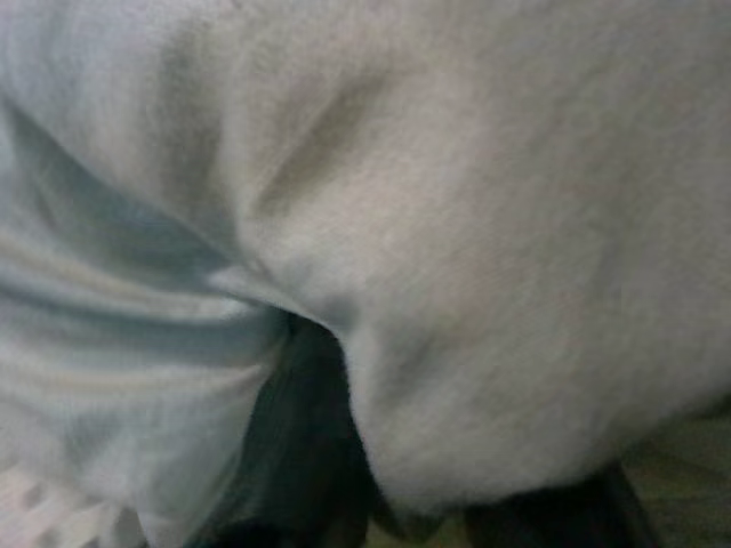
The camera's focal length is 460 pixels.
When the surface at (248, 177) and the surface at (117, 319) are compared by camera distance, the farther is the surface at (117, 319).
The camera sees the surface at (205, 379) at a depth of eight centimetres.
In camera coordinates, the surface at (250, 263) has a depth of seven centimetres.
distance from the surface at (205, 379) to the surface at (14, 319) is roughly four centimetres
